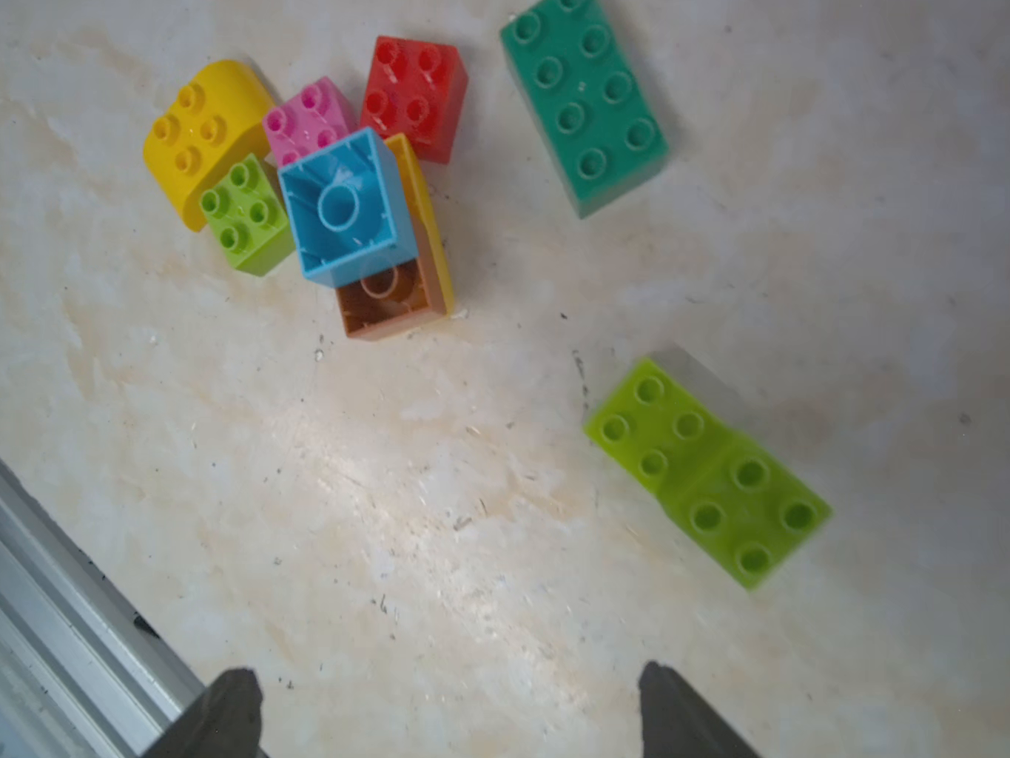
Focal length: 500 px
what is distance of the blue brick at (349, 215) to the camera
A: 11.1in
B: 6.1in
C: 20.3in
B

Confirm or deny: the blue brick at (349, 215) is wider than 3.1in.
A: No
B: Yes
A

